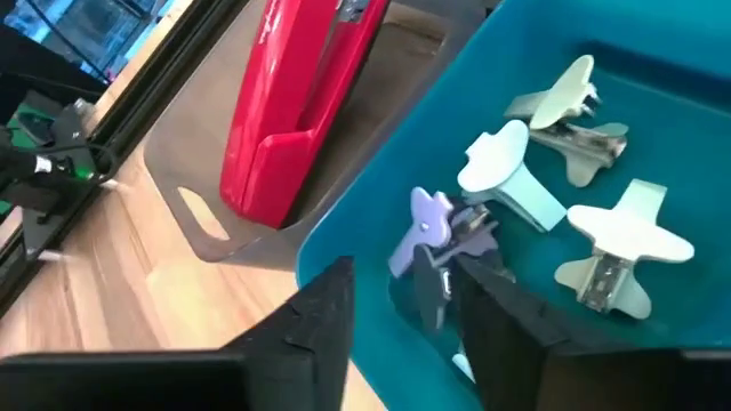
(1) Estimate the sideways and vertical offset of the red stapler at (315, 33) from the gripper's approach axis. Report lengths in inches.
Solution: It's 1.7 in left and 2.9 in up.
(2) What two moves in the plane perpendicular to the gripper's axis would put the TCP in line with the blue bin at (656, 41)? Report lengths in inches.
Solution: You'd move 4.4 in right and 2.6 in up.
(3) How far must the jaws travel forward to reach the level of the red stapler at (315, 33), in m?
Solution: 0.137 m along the approach axis.
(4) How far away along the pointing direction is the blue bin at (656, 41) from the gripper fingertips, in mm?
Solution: 77 mm forward.
